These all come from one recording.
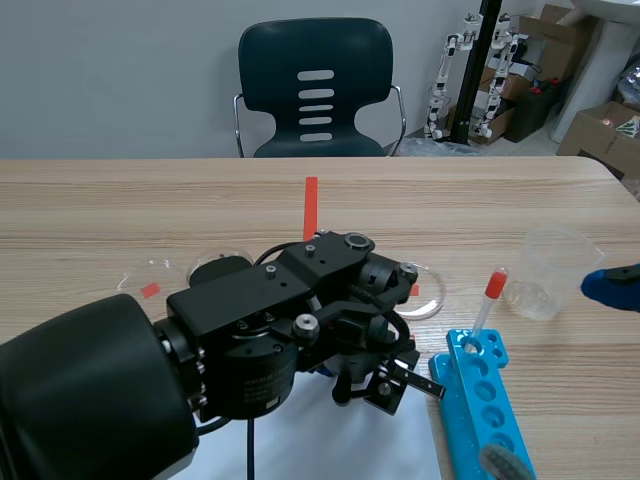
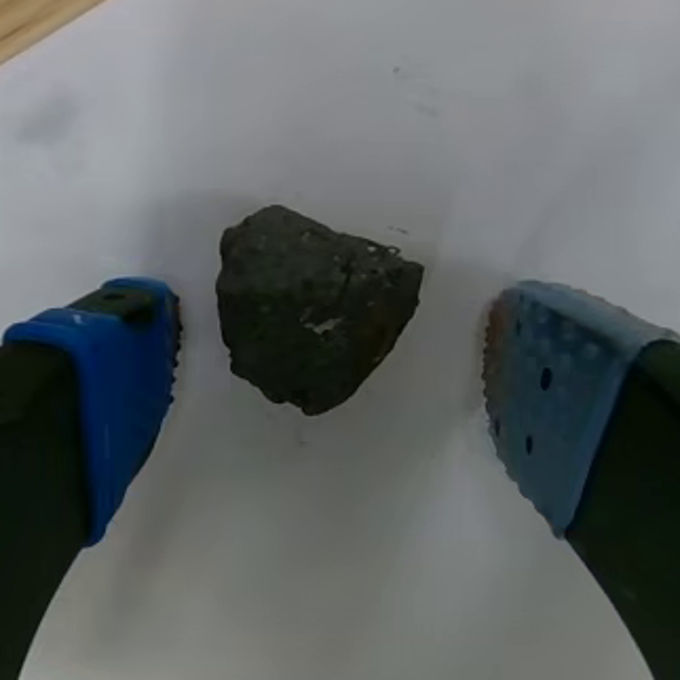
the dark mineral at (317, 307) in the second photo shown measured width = 0.9 inches
